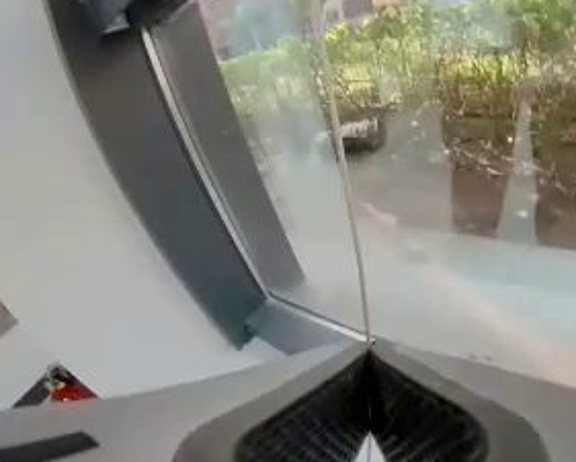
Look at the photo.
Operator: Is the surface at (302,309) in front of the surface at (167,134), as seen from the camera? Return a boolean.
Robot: False
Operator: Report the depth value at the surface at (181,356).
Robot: 61.6 cm.
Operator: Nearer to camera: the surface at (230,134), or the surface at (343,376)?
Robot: The surface at (343,376).
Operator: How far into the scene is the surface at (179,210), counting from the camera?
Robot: 52.8 cm.
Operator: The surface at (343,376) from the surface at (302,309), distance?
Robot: 52.7 cm.
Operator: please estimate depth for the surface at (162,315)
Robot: 57.8 cm.
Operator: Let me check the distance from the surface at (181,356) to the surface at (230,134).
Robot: 43.1 cm.
